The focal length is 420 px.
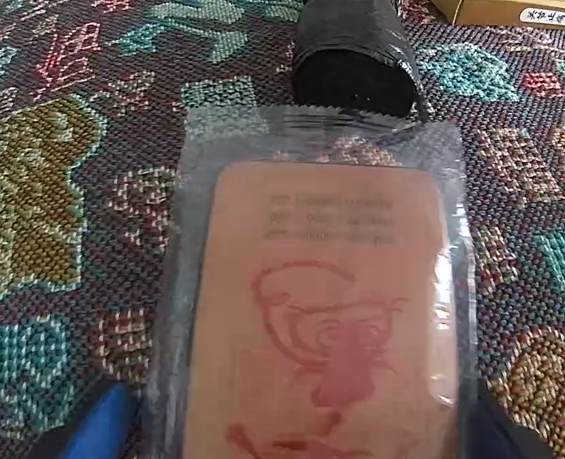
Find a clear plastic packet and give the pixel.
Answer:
[318,346]

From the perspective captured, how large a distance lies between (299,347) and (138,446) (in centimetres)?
5.6

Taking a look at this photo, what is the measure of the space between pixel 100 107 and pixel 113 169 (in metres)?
0.038

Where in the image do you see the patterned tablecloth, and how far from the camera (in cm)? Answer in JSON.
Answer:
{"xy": [11, 210], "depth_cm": 14.5}

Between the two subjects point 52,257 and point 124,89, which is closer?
point 52,257

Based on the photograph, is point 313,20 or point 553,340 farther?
point 313,20

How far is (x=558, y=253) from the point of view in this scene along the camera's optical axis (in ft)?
0.431

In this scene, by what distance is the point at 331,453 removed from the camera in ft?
0.263

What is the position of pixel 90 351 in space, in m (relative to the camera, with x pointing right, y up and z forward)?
(-0.060, -0.037, 0.117)

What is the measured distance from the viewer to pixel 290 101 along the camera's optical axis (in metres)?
0.165

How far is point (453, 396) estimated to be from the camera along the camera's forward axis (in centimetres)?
8.7

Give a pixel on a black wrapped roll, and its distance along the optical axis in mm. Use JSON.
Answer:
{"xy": [352, 39], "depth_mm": 130}

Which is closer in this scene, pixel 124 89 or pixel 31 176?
pixel 31 176

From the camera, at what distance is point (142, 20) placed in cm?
20.3

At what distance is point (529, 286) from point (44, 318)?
16.6 centimetres

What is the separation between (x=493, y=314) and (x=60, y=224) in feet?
0.507

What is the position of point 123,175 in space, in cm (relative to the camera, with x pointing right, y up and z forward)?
(-6.0, 2.1, 14.9)

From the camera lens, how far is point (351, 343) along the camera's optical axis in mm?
91

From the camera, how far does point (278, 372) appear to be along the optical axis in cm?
8.9

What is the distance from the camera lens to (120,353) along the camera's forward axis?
0.382 feet
